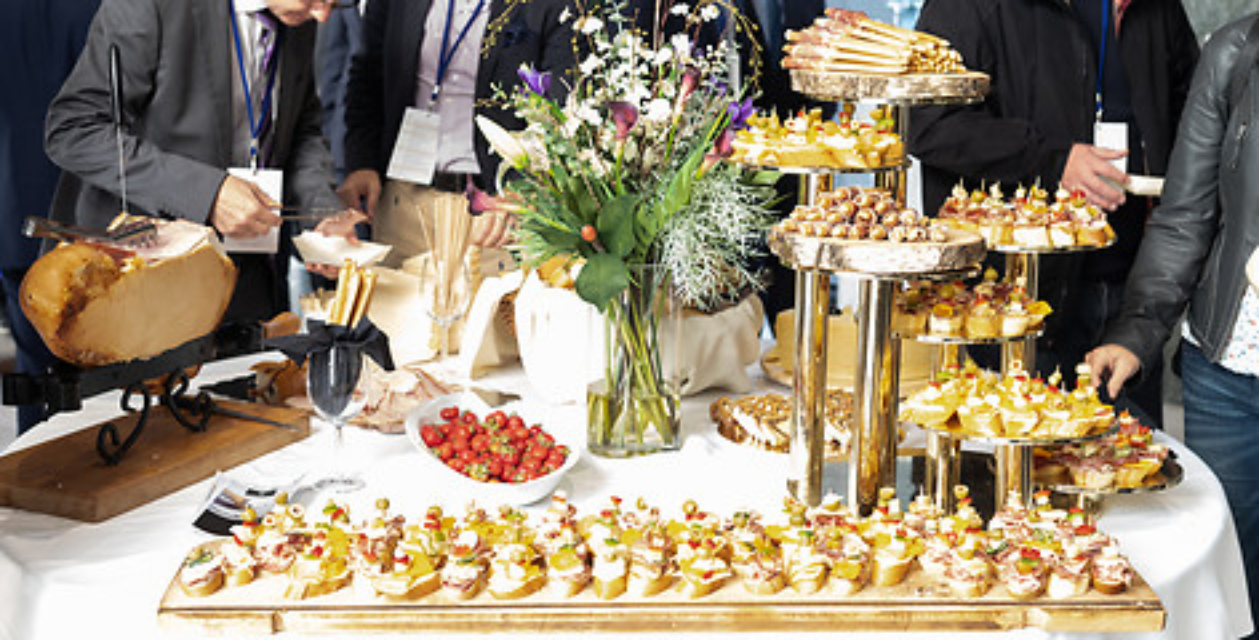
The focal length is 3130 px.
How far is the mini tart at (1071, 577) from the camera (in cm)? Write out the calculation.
Opposite edges: (1048, 577), (1091, 577)
Actual size ≈ 4.2 cm
Apparent size = 1091 − 1048 = 43 px
Depth = focal length × actual size / apparent size = 3130 × 4.2 / 43 = 305.7 cm
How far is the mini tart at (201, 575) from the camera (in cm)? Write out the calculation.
Opposite edges: (200, 548), (200, 597)
Actual size ≈ 4.8 cm
Apparent size = 597 − 548 = 49 px
Depth = focal length × actual size / apparent size = 3130 × 4.8 / 49 = 306.6 cm
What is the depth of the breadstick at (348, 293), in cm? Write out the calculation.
Opposite edges: (351, 261), (342, 325)
Actual size ≈ 7.3 cm
Apparent size = √((351 − 342)² + (325 − 261)²) = 65 px
Depth = focal length × actual size / apparent size = 3130 × 7.3 / 65 = 351.5 cm
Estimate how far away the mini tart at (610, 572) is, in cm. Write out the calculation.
Opposite edges: (610, 547), (610, 599)
Actual size ≈ 5.0 cm
Apparent size = 599 − 547 = 52 px
Depth = focal length × actual size / apparent size = 3130 × 5.0 / 52 = 301.0 cm
